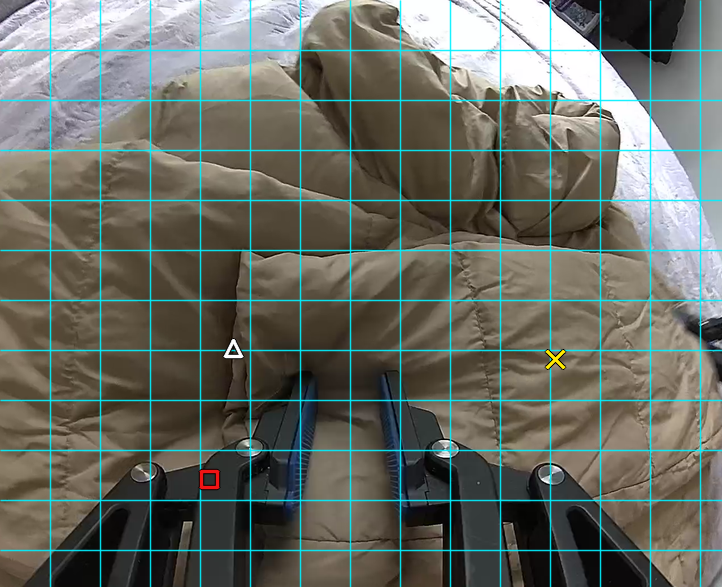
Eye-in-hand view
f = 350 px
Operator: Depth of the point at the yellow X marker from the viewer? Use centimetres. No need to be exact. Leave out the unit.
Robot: 12
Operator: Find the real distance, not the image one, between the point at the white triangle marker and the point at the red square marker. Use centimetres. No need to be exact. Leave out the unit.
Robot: 4
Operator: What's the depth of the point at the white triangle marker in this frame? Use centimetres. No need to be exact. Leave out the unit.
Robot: 10
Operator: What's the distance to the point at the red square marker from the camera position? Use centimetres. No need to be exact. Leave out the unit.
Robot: 6
